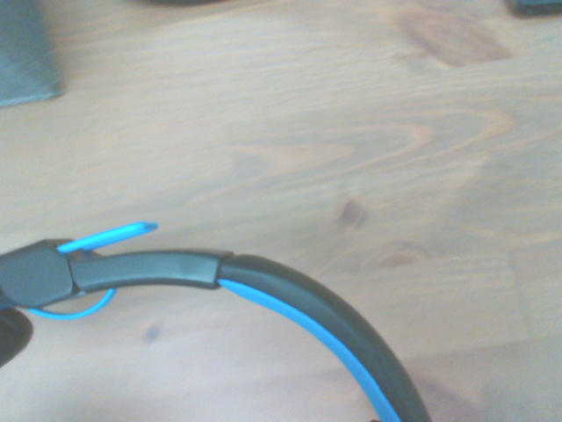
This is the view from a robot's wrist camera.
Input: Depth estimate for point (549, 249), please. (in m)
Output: approximately 0.256 m
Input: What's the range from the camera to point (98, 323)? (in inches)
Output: approximately 9.8 in
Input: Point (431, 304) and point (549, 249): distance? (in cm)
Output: approximately 6.2 cm
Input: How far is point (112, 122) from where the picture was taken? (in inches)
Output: approximately 10.2 in
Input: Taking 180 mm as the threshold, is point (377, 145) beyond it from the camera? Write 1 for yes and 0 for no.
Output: 1
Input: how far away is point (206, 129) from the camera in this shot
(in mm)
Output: approximately 260 mm
